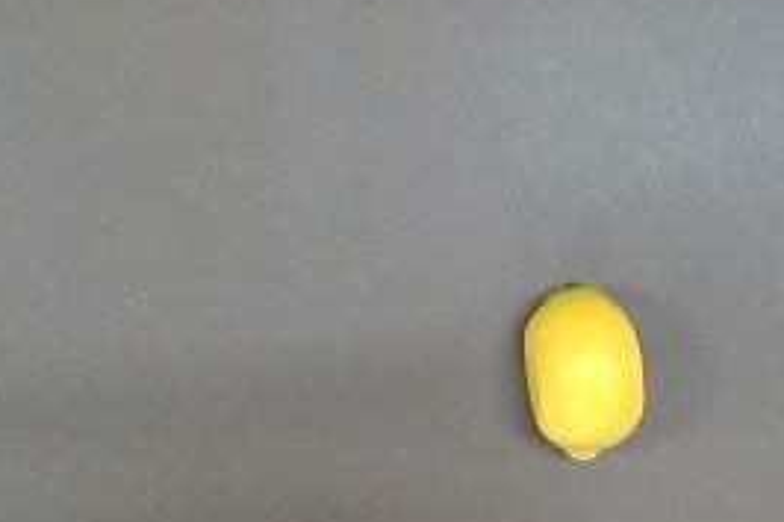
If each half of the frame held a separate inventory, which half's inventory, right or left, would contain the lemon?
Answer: right
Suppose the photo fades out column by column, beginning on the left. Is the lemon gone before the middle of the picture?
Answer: no
